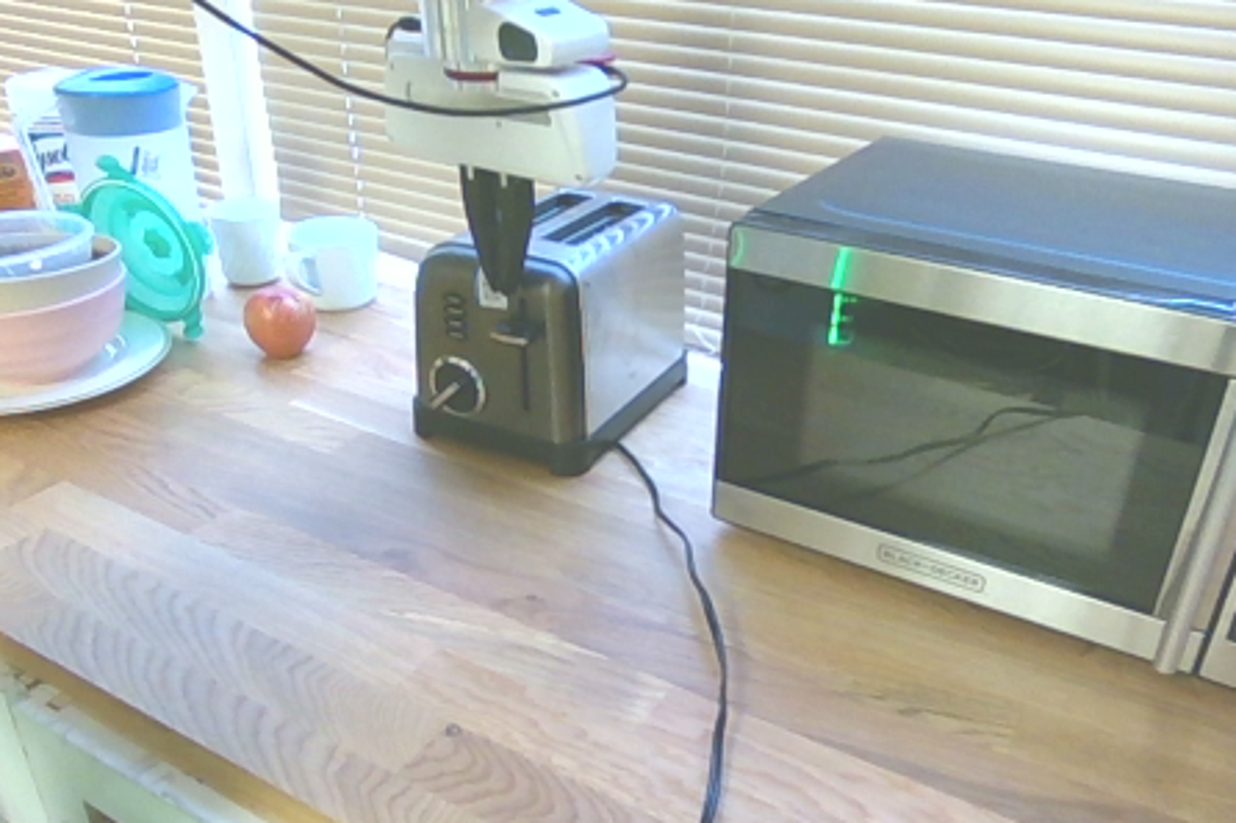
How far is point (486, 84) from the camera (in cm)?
73.1
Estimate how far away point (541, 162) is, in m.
0.739
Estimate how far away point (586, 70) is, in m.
0.705
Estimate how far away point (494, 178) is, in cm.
79.7
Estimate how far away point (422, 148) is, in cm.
80.8
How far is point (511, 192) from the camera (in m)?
0.779
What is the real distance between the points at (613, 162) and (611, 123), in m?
0.025
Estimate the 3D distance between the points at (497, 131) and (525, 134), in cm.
2.6
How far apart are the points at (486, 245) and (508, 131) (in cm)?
9.9
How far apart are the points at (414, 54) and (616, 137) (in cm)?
16.7
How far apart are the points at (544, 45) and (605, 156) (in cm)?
8.1
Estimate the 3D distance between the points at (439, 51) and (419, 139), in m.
0.095
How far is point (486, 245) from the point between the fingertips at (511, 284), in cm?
3.6
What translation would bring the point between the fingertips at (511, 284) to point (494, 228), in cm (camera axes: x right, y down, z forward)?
-1.0, -3.7, -2.4
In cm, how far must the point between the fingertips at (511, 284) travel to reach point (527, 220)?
5.8
